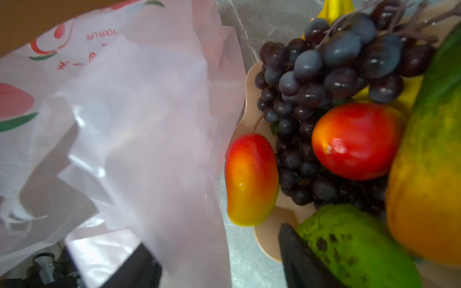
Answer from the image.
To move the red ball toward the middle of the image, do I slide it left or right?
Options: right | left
left
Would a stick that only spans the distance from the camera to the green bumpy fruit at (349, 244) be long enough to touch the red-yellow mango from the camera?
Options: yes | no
no
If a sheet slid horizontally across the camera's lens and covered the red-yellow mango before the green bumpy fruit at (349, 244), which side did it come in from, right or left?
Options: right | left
left
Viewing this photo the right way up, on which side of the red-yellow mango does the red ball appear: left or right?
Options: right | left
right
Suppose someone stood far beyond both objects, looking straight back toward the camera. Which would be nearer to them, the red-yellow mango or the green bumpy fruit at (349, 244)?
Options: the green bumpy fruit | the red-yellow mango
the red-yellow mango
